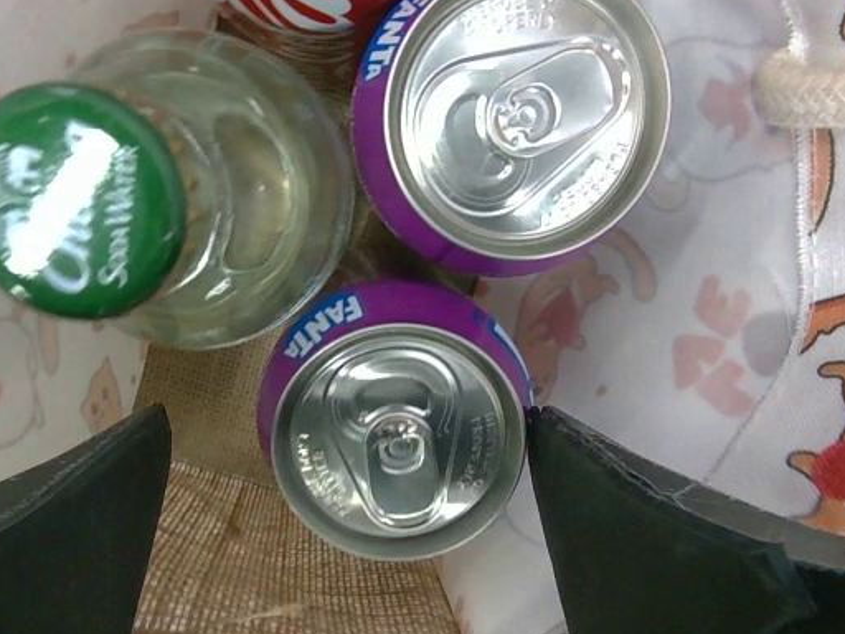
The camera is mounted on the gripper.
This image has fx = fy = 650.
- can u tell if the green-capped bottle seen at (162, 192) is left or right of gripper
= left
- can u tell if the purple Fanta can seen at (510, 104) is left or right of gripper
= right
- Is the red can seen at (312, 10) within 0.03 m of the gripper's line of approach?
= no
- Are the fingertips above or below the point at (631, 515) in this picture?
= above
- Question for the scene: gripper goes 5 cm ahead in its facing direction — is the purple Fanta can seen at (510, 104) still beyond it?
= no
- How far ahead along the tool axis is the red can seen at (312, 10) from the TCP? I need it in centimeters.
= 4.9
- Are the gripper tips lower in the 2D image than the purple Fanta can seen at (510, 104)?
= yes
